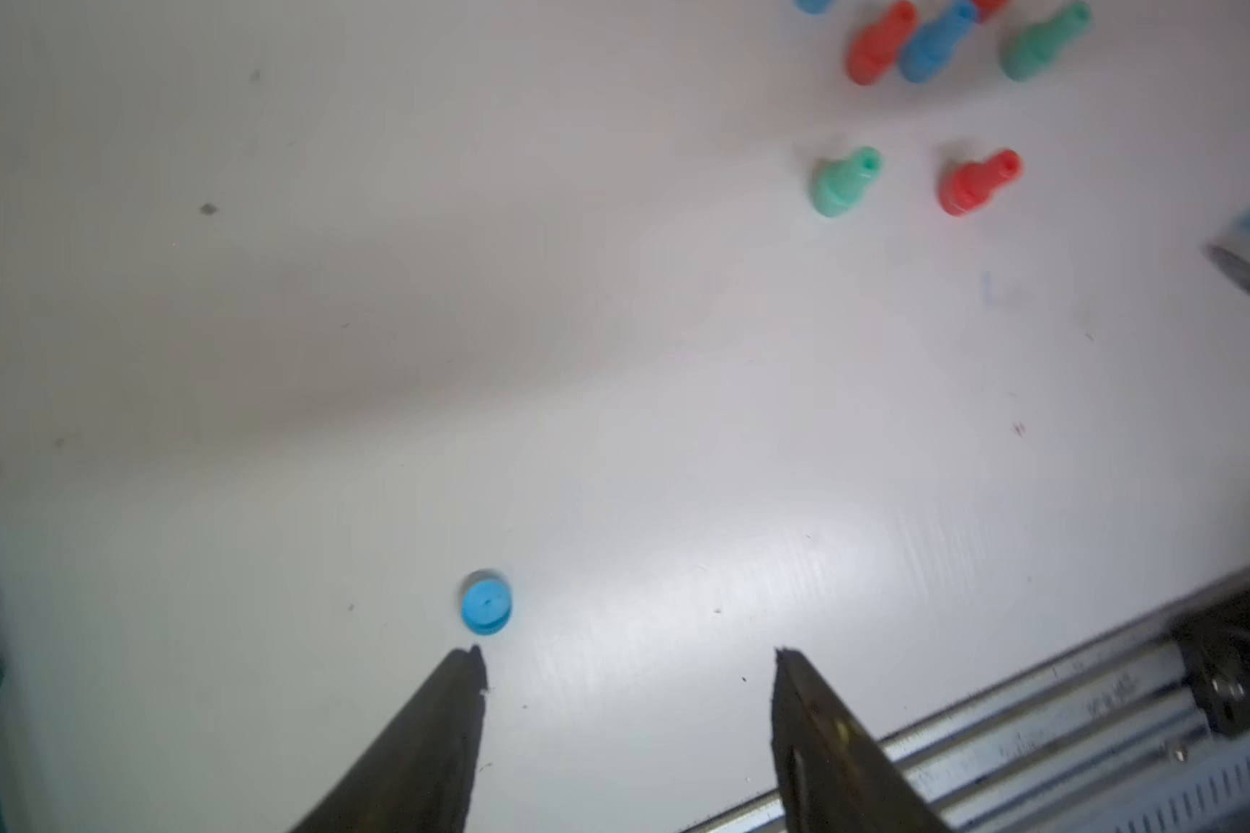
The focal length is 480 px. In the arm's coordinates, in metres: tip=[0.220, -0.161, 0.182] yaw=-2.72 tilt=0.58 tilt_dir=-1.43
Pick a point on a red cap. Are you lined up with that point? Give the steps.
Red cap: at (876, 47)
Going straight down, the gripper lands at: (569, 527)
Gap right in the picture ≈ 0.173 m
Gap up in the picture ≈ 0.258 m
Picture right, in the arm's axes = (cos(yaw), sin(yaw)) = (cos(-2.72), sin(-2.72)) = (-0.912, -0.409)
Picture up, in the arm's axes = (-sin(yaw), cos(yaw)) = (0.409, -0.912)
Move = gap right × picture right + gap up × picture up = 0.173 × (-0.912, -0.409) + 0.258 × (0.409, -0.912) = (-0.052, -0.306) m
Target = tip + move = (0.220, -0.161) + (-0.052, -0.306) = (0.168, -0.467) m
Distance to move = √((-0.052)² + (-0.306)²) = 0.310 m
Lined up (within 0.02 m)? 0.310 ≥ 0.02, so no
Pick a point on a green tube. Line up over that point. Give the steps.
Green tube: at (1029, 53)
Going straight down, the gripper lands at: (569, 527)
Gap right in the picture ≈ 0.284 m
Gap up in the picture ≈ 0.272 m
Picture right, in the arm's axes = (cos(yaw), sin(yaw)) = (cos(-2.72), sin(-2.72)) = (-0.912, -0.409)
Picture up, in the arm's axes = (-sin(yaw), cos(yaw)) = (0.409, -0.912)
Move = gap right × picture right + gap up × picture up = 0.284 × (-0.912, -0.409) + 0.272 × (0.409, -0.912) = (-0.148, -0.364) m
Target = tip + move = (0.220, -0.161) + (-0.148, -0.364) = (0.072, -0.525) m
Distance to move = √((-0.148)² + (-0.364)²) = 0.393 m
Lined up already (within 0.02 m)? 0.393 ≥ 0.02, so no
